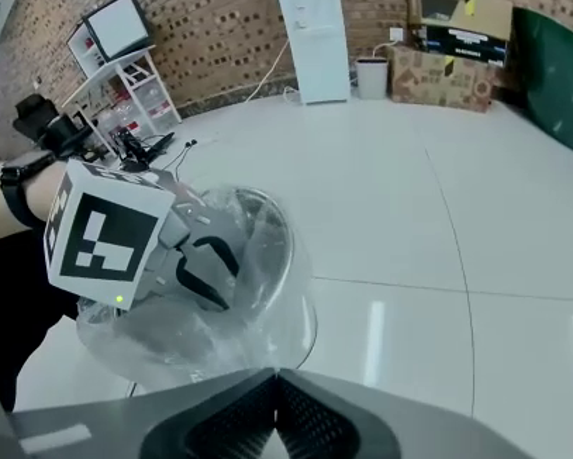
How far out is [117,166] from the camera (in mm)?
1579

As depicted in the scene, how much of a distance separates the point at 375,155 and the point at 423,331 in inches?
26.00

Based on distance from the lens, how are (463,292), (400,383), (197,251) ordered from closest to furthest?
(197,251) → (400,383) → (463,292)

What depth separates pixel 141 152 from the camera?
4.404 feet

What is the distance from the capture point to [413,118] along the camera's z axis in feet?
3.183

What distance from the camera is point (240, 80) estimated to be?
159.6 cm

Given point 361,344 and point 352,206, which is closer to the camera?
point 361,344

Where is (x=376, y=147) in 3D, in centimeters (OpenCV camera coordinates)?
(36.8, -34.6, 83.7)

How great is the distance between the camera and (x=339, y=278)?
495mm

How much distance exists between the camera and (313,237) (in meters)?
0.594

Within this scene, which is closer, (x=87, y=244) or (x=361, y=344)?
(x=87, y=244)

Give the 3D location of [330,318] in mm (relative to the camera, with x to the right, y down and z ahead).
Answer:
(98, 194, 434)

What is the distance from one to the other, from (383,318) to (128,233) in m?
0.465

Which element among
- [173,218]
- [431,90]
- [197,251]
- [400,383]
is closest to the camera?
[173,218]

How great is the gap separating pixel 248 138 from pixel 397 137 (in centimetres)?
74.4

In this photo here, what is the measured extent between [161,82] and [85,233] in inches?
85.35

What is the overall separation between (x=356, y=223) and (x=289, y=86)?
4.827 feet

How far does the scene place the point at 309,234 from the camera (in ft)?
1.981

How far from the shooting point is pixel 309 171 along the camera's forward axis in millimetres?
808

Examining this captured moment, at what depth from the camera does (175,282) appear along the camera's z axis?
0.189 metres

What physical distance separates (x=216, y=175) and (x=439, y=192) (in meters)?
0.888

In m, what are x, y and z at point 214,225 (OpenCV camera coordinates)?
(-0.068, -0.004, 0.198)

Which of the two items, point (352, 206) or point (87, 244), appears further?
point (352, 206)
